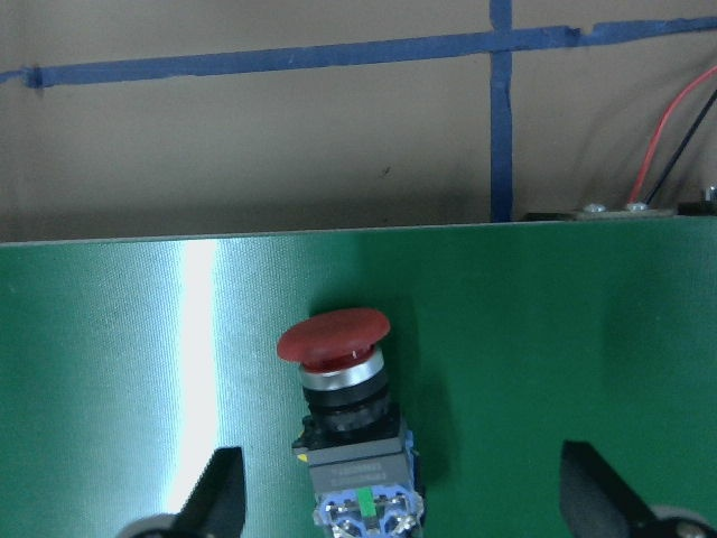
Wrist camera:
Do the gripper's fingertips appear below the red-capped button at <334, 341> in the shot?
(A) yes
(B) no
A
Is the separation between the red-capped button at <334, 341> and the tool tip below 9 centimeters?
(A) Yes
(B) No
A
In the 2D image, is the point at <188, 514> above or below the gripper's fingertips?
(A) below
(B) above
A
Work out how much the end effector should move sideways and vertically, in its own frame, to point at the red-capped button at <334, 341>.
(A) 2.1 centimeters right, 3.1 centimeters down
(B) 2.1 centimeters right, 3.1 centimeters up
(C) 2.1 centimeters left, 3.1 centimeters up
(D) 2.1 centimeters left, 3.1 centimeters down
C
